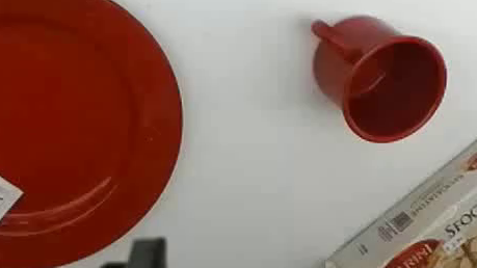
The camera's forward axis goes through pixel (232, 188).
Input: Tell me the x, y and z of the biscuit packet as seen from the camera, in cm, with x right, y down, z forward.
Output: (22.5, 4.6, 75.0)
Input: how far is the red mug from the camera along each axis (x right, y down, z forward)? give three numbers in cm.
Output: (14.0, -10.1, 68.8)
